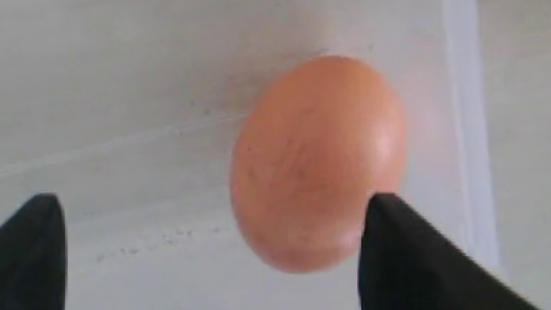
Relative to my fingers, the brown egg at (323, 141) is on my right.
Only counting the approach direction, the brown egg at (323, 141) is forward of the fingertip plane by 1.6 inches.
